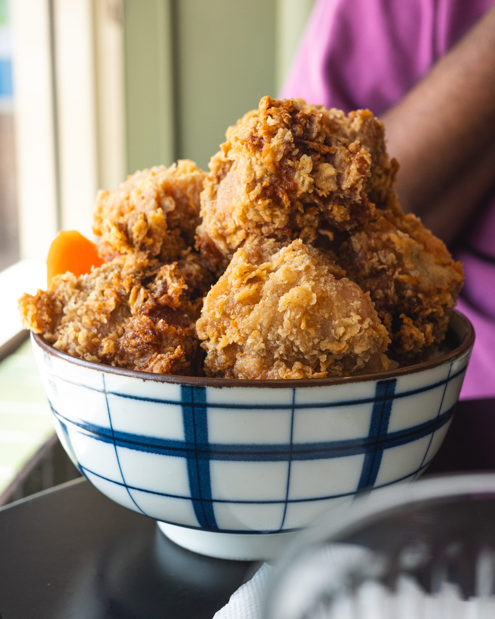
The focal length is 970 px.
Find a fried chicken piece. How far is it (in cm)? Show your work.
Pixel: (125, 313)
Edges: (21, 315), (199, 311)
Size in the image = sqrt((199 - 21)^2 + (315 - 311)^2) = 178 px
Actual size: about 6.5 cm
Depth = focal length * actual size / size in the image = 970 * 6.5 / 178 = 35.4 cm
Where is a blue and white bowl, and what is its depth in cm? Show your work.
Pixel: (249, 442)
Edges: (66, 448), (447, 429)
Size in the image = sqrt((447 - 66)^2 + (448 - 429)^2) = 381 px
Actual size: about 12.6 cm
Depth = focal length * actual size / size in the image = 970 * 12.6 / 381 = 32.1 cm
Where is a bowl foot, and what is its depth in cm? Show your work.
Pixel: (228, 543)
Edges: (161, 531), (284, 548)
Size in the image = sqrt((284 - 161)^2 + (548 - 531)^2) = 124 px
Actual size: about 4.4 cm
Depth = focal length * actual size / size in the image = 970 * 4.4 / 124 = 34.4 cm
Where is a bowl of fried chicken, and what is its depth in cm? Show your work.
Pixel: (254, 335)
Edges: (118, 502), (396, 165)
Size in the image = sqrt((396 - 118)^2 + (502 - 165)^2) = 437 px
Actual size: about 15.2 cm
Depth = focal length * actual size / size in the image = 970 * 15.2 / 437 = 33.7 cm
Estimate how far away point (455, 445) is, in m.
0.424
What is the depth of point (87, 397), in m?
0.322
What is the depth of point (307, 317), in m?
0.326
